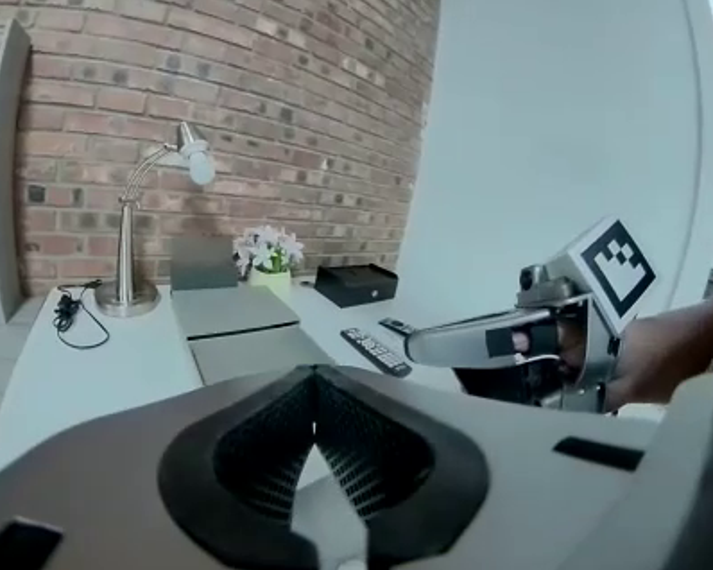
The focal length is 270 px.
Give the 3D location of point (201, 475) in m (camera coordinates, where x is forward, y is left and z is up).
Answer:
(0.044, 0.028, -0.039)

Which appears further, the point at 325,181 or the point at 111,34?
the point at 325,181

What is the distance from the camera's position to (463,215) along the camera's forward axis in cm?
108.3

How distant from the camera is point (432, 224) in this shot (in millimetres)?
1183

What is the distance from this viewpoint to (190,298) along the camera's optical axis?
1.726ft

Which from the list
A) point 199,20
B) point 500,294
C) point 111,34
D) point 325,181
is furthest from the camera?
point 500,294

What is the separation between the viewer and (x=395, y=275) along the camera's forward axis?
93.6 centimetres

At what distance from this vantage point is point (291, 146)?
724 millimetres

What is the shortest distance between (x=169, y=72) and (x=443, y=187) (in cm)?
108.1

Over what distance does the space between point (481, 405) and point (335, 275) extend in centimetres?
73.1

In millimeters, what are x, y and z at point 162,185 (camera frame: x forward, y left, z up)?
(528, 475, 234)

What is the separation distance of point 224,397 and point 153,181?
0.683 m

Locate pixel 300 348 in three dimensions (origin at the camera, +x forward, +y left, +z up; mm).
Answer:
(527, 108, -127)

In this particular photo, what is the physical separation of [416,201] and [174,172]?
1007 mm

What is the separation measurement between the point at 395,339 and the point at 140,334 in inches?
22.77

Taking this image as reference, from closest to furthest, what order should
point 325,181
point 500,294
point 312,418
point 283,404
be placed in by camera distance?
1. point 283,404
2. point 312,418
3. point 325,181
4. point 500,294

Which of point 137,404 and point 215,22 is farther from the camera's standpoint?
point 215,22

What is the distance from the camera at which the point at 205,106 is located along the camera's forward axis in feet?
1.685

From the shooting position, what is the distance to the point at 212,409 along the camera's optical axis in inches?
2.63

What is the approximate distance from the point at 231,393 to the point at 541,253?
3.561 ft

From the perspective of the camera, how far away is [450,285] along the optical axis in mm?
1160

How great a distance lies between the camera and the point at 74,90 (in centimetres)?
29.2

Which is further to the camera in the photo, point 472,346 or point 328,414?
point 472,346
